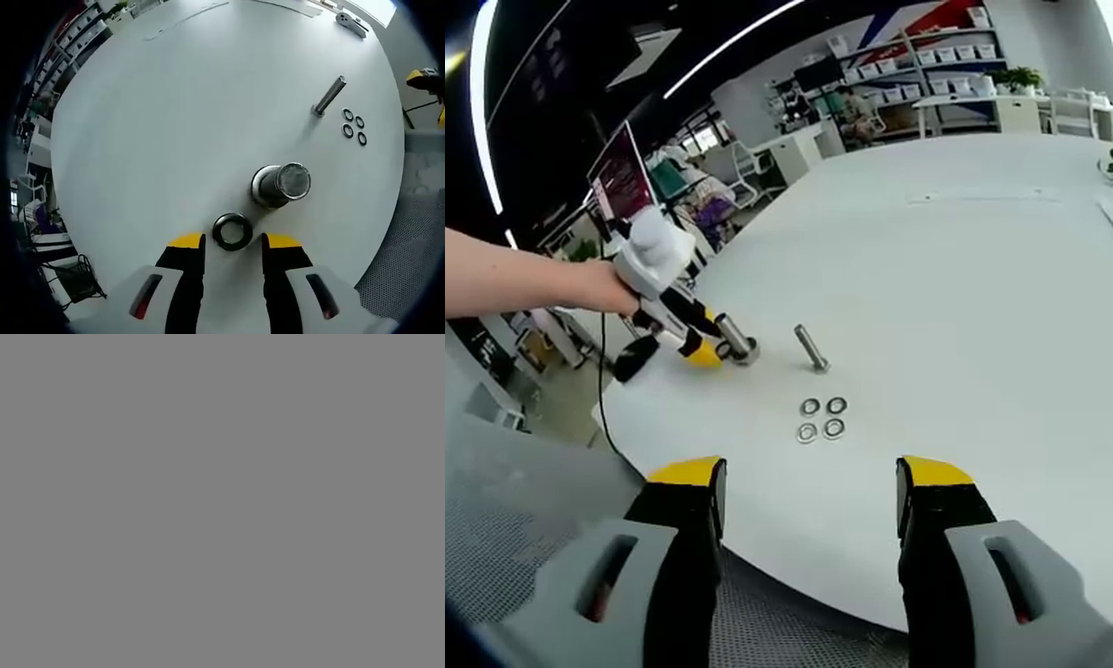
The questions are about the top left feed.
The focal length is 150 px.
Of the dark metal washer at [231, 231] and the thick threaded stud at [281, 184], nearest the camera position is the thick threaded stud.
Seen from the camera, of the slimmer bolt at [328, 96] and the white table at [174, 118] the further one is the white table.
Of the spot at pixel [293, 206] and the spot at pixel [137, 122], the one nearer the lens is the spot at pixel [293, 206].
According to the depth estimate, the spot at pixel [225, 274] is 12.0 centimetres from the camera.
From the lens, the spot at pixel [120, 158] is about 14.9 centimetres away.
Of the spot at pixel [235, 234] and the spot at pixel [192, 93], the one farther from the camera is the spot at pixel [192, 93].
